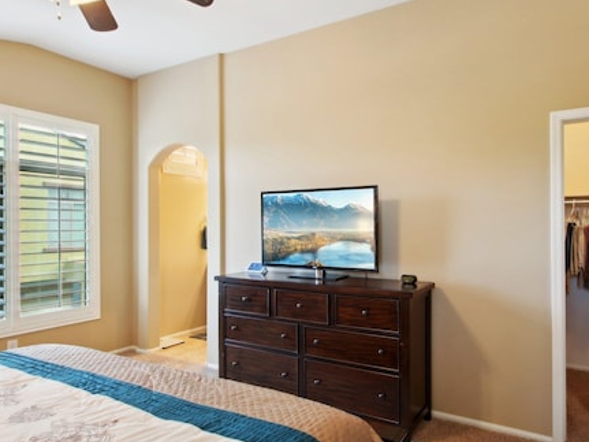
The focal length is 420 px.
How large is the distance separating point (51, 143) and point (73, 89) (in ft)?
1.99

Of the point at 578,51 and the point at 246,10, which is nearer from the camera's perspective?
the point at 578,51

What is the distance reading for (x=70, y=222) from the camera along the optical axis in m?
4.32

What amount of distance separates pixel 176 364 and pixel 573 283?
13.0ft

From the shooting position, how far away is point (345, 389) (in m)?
2.72

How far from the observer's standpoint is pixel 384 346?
2.55m

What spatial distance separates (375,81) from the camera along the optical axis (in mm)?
3181

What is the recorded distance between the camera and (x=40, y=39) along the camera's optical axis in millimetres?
3886

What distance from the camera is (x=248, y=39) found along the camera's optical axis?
12.4 ft

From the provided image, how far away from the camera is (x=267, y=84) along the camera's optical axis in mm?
3817

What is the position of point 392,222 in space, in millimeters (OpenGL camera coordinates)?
(752, -10, -3071)

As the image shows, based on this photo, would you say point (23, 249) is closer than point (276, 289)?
No

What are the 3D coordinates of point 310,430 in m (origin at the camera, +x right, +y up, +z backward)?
(0.06, -0.65, -1.29)

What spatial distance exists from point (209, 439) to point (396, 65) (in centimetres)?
278

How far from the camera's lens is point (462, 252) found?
2779 millimetres

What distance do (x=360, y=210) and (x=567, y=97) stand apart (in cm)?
151

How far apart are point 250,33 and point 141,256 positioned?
8.66 ft

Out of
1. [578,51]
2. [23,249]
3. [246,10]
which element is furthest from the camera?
[23,249]

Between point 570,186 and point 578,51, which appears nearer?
point 578,51

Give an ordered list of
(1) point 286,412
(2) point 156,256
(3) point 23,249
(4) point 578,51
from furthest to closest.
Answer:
1. (2) point 156,256
2. (3) point 23,249
3. (4) point 578,51
4. (1) point 286,412

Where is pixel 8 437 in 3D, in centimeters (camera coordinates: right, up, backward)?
(-85, -65, -135)

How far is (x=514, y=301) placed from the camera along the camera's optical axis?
8.46ft

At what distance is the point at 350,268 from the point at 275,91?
1778 mm
